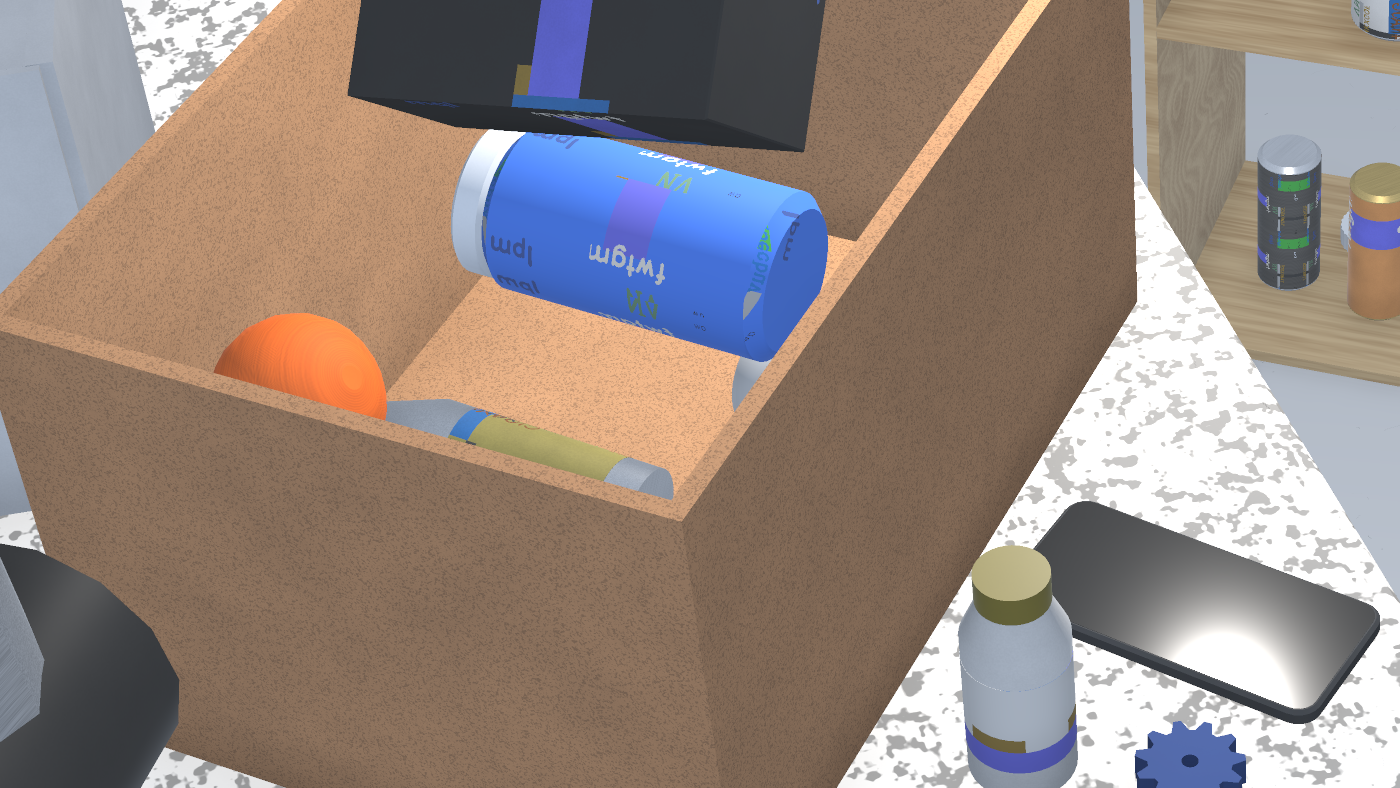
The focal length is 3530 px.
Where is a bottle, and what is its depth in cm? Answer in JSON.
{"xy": [1017, 674], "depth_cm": 133.3}
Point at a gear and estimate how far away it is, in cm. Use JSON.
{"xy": [1190, 760], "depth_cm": 137.3}
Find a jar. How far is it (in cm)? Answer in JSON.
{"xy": [641, 238], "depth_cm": 144.7}
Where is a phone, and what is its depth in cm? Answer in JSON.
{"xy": [1204, 612], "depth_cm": 143.4}
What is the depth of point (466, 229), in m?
1.49
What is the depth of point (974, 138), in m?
1.36
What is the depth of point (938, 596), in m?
1.45
